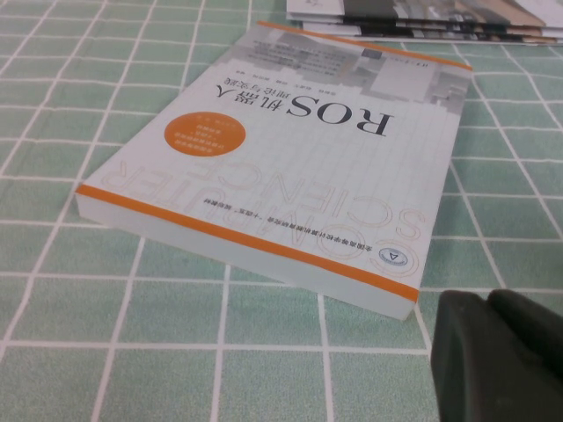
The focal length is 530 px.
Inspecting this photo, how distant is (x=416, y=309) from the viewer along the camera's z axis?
0.268 metres

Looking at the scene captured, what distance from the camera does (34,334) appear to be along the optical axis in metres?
0.248

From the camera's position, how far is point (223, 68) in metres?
0.402

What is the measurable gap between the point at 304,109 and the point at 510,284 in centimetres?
17.2

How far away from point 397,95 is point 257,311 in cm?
20.8

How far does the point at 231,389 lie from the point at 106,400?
5.2 centimetres

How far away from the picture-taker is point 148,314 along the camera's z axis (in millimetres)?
258

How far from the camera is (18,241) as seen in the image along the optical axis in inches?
11.36

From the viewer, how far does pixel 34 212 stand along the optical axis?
30.5cm

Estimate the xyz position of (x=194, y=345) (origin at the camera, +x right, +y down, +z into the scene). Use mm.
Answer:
(-38, 59, 248)

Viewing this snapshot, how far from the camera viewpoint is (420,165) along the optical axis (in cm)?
32.8

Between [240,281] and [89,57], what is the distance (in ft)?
0.869

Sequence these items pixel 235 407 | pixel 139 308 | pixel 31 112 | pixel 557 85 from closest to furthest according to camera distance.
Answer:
1. pixel 235 407
2. pixel 139 308
3. pixel 31 112
4. pixel 557 85

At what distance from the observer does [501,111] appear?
408 millimetres

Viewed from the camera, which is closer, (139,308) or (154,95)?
(139,308)

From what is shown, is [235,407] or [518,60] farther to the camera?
[518,60]

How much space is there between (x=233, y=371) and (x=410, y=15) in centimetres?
38.0

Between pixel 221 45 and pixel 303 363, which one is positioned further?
pixel 221 45

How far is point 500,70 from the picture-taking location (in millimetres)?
455

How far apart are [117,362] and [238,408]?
59 mm

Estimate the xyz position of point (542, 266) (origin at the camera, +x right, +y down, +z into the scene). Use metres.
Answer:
(0.145, 0.027, 0.294)

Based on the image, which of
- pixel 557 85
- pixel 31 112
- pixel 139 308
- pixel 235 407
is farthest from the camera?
pixel 557 85

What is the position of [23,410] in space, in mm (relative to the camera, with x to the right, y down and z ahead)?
(-104, 80, 221)
